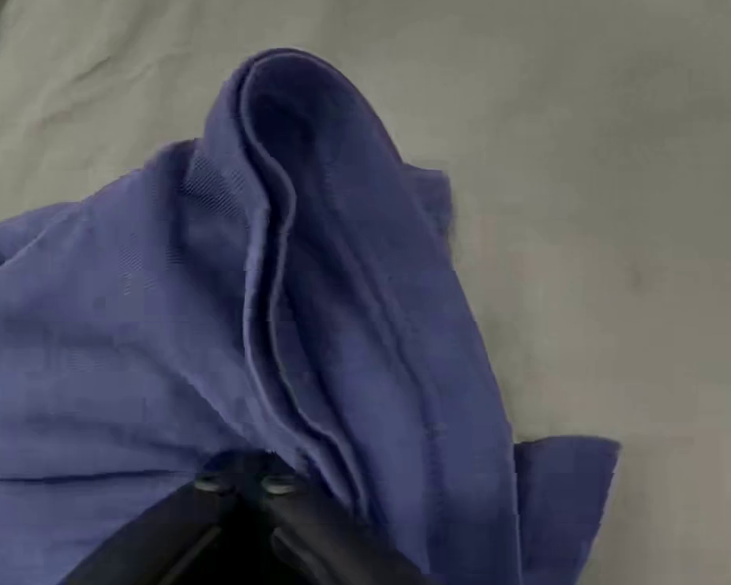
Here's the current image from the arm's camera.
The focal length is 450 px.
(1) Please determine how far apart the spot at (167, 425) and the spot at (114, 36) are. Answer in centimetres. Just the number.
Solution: 16.5
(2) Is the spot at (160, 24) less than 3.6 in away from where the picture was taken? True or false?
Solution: false
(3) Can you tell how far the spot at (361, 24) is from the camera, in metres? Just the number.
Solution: 0.121
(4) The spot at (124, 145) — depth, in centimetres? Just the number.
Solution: 13.9
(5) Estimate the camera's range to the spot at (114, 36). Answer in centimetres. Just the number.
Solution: 15.0
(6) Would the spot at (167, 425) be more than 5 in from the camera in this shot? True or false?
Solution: false
